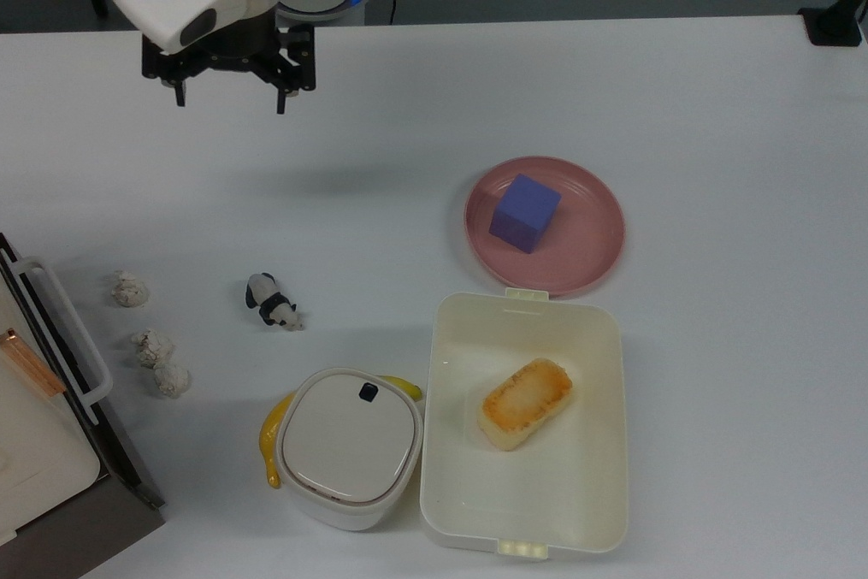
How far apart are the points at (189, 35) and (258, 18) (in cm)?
6.7
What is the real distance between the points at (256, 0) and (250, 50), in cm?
6.4
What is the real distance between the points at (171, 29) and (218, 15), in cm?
3.9
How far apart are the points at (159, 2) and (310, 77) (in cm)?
18.1
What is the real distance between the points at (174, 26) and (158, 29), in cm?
1.1
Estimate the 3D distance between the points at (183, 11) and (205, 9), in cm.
1.6
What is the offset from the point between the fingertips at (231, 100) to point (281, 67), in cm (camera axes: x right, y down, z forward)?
5.3, -2.0, -3.4
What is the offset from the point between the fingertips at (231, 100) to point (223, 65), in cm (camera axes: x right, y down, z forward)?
0.6, -1.2, -6.9
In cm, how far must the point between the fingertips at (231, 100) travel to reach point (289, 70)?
7.3
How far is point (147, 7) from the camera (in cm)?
52.2
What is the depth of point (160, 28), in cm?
52.1
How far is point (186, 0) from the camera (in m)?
0.522
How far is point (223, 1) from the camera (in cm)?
53.1
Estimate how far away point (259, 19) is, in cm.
58.4
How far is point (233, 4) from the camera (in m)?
0.539
